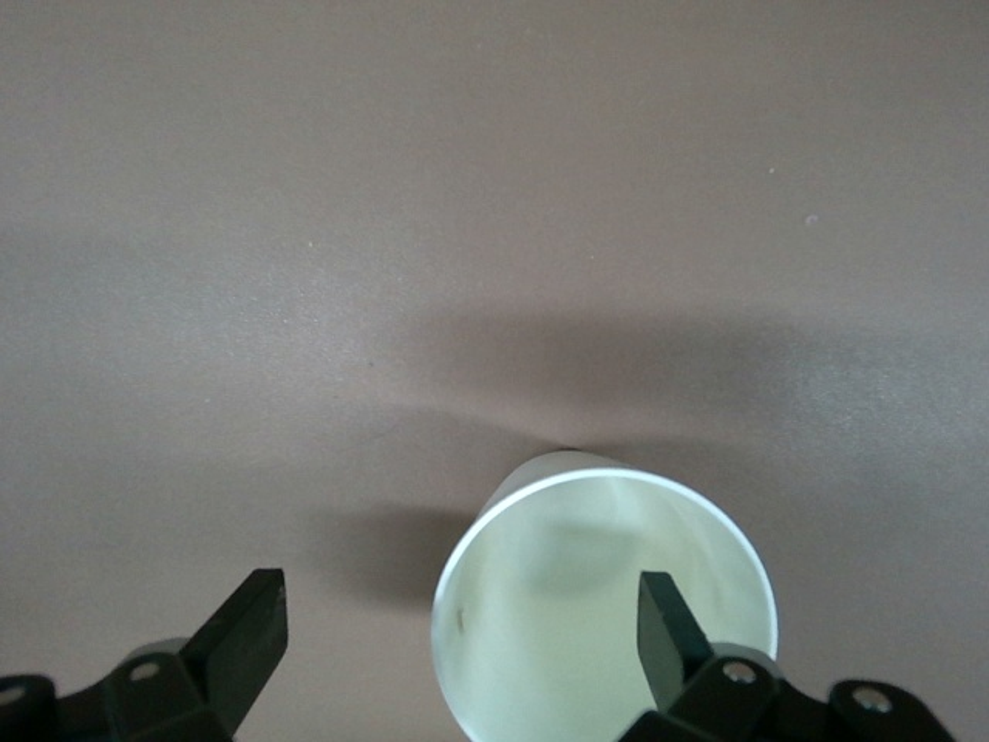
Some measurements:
gripper to the cup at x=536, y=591: go left or go right?
right
